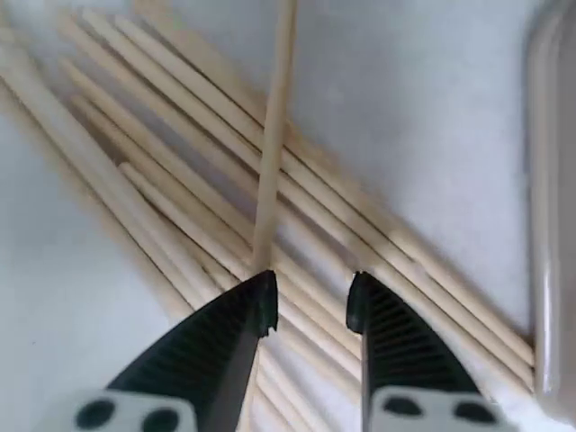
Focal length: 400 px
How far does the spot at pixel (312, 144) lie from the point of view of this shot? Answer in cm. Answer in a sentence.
From the viewpoint of this photo, the spot at pixel (312, 144) is 12.5 centimeters away.
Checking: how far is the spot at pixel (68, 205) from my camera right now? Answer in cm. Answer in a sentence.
Along the camera's viewing axis, the spot at pixel (68, 205) is 12.9 centimeters out.
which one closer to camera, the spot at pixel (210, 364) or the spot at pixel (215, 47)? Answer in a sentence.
For the spot at pixel (210, 364) versus the spot at pixel (215, 47), closer to the camera is the spot at pixel (210, 364).
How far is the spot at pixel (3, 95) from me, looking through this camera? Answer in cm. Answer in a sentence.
Measured from the camera, the spot at pixel (3, 95) is 11.8 centimeters away.
